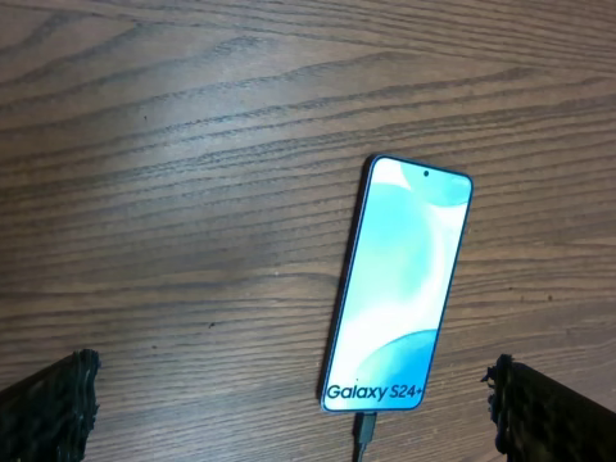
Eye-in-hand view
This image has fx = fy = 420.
The phone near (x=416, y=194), left of the hand or right of it?
Right for the phone.

Along the approach vector, what's the offset from the TCP to the phone?
16.0 cm in the pointing direction.

